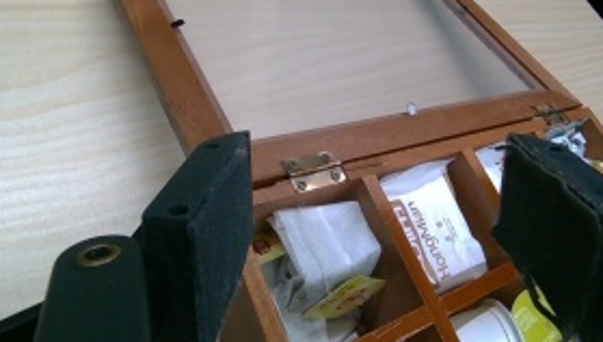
1. Now determine: pixel [597, 293] or the wooden box at [208, 102], which is farther from the camera?
the wooden box at [208, 102]
2. What is the depth value of pixel [435, 137]? Roughly is fine.
approx. 226 millimeters
3. Okay, pixel [441, 215] versus pixel [171, 245]: which one's closer to the camera?
pixel [171, 245]
4. What's the depth to pixel [5, 293]? Roughly is fine.
approx. 177 millimeters
5. What distance separates the wooden box at [208, 102] from pixel [441, 215]? Roughly is fine.
approx. 119 millimeters
